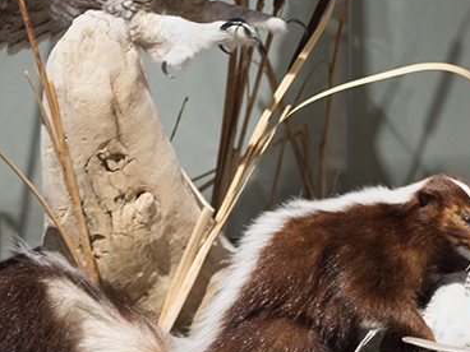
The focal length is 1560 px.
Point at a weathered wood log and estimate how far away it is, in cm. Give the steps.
Position in the image: (120, 166)
Edge pixels: (77, 18), (159, 311)
Apparent size = sqrt((159 - 77)^2 + (311 - 18)^2) = 304 px
Actual size ≈ 31.8 cm
Distance from the camera = focal length * actual size / apparent size = 1560 * 31.8 / 304 = 163.2 cm
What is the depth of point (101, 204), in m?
1.63
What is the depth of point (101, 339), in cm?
156.2
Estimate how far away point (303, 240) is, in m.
1.55
